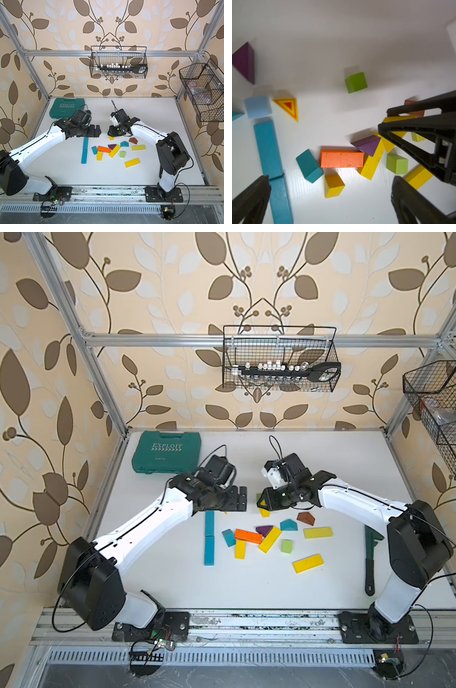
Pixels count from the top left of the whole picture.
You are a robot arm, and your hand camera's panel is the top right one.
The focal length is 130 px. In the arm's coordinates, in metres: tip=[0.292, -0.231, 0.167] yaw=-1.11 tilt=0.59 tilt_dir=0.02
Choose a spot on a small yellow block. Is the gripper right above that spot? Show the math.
Small yellow block: pixel (334, 185)
Spot straight below the gripper: (309, 144)
Offset right in the image ≈ 0.040 m
Offset up in the image ≈ -0.064 m
Image right, in the arm's axes = (cos(yaw), sin(yaw)) = (cos(-1.11), sin(-1.11)) = (0.445, -0.896)
Image up, in the arm's axes = (-sin(yaw), cos(yaw)) = (0.896, 0.445)
Move = offset right · image right + offset up · image up = 0.040 · (0.445, -0.896) + (-0.064) · (0.896, 0.445) = (-0.040, -0.064) m
Goal = tip + move = (0.292, -0.231) + (-0.040, -0.064) = (0.252, -0.295) m
Distance to move = √((-0.040)² + (-0.064)²) = 0.075 m
Lined up (within 0.02 m)? 0.075 ≥ 0.02, so no
